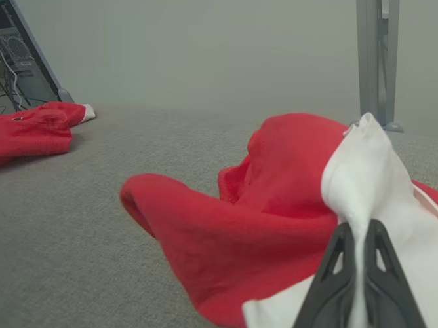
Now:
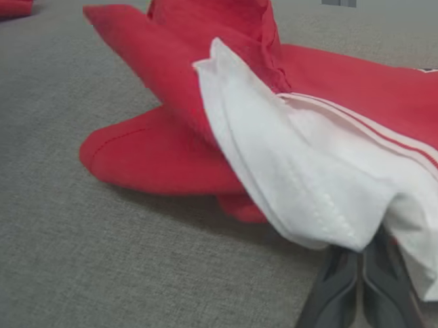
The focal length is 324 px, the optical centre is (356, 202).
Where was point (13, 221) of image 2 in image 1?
out of view
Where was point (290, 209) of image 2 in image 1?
out of view
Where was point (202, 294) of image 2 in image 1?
out of view
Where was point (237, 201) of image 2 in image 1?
out of view
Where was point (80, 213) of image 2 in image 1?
out of view
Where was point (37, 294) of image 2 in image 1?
out of view
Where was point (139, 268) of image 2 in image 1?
out of view
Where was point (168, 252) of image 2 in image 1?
out of view
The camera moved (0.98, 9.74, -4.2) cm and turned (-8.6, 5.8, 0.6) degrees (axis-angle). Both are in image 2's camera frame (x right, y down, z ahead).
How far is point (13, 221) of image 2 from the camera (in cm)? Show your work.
Same point in image 1: out of view, so can't triangulate
Estimated depth ≈ 15.3 cm
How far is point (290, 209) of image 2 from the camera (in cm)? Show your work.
Same point in image 1: out of view, so can't triangulate
Estimated depth ≈ 9.6 cm
